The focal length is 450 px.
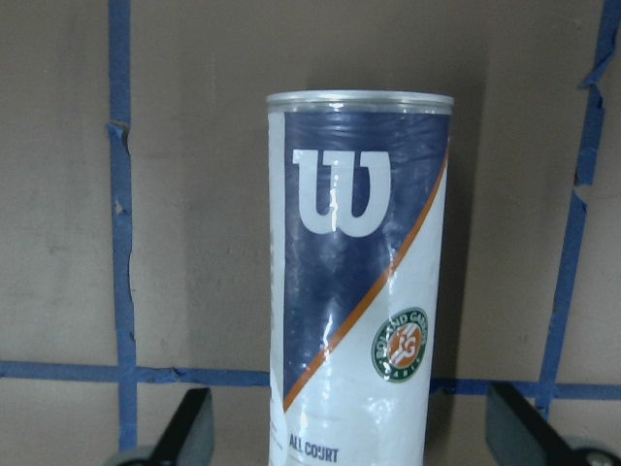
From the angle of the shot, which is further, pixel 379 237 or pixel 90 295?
pixel 90 295

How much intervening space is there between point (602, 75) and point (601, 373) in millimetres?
167

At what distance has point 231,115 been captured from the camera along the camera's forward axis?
222 millimetres

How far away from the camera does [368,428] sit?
180 millimetres

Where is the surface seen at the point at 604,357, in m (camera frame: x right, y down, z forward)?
(0.167, 0.074, 0.258)

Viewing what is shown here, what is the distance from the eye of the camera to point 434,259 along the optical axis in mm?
179

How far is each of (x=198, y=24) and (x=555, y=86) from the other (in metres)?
0.18

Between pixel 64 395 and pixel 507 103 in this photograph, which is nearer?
pixel 507 103

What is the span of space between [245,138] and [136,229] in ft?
0.24

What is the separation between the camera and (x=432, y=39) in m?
0.22

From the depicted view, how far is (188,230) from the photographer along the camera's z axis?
9.15 inches

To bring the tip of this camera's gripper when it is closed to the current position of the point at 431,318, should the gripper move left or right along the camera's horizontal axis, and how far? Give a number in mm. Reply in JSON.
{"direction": "right", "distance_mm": 37}

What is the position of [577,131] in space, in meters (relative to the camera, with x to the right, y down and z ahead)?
(0.135, -0.051, 0.230)

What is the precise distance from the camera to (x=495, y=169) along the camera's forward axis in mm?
233

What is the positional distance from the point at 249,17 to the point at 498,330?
0.688 ft

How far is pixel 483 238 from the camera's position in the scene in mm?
240

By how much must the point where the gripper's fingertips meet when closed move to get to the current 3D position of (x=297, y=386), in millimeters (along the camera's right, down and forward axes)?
(-19, 4, 24)

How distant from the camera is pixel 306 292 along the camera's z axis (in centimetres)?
17.4

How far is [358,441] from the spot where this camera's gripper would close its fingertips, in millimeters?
34

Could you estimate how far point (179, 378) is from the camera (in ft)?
0.81

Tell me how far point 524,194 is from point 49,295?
25.7 centimetres

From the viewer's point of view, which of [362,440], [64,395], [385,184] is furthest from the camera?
[64,395]

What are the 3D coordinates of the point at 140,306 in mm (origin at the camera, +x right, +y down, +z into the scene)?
(-94, 41, 240)

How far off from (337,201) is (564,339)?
6.99 inches

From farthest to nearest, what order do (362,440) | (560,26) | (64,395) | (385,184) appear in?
1. (64,395)
2. (560,26)
3. (362,440)
4. (385,184)

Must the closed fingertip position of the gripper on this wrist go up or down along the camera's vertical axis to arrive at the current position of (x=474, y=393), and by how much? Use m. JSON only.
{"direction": "down", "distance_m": 0.035}
